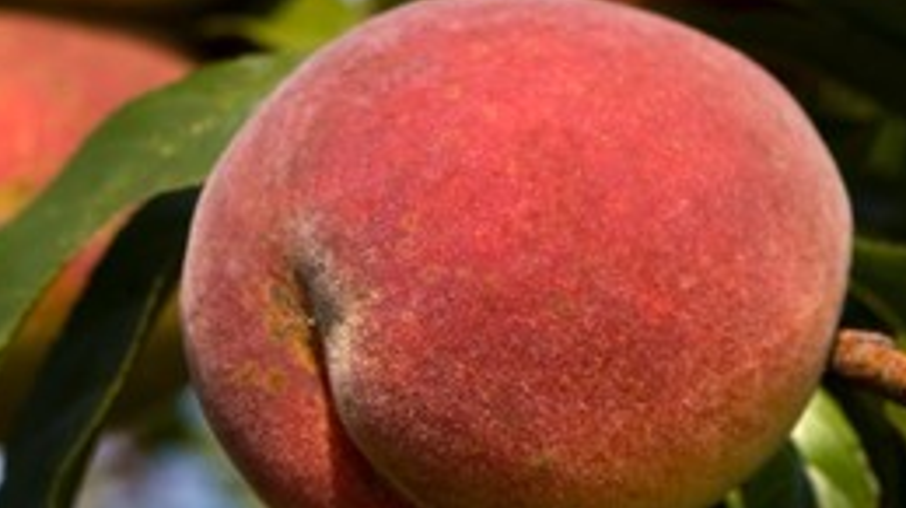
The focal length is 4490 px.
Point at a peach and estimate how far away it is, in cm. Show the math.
Position in the image: (512, 289)
Edge pixels: (204, 401), (834, 169)
Apparent size = sqrt((834 - 204)^2 + (401 - 169)^2) = 671 px
True size: about 7.1 cm
Depth = focal length * true size / apparent size = 4490 * 7.1 / 671 = 47.5 cm
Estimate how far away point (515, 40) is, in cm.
49.1
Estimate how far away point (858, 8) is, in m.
0.560
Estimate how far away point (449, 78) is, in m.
0.485
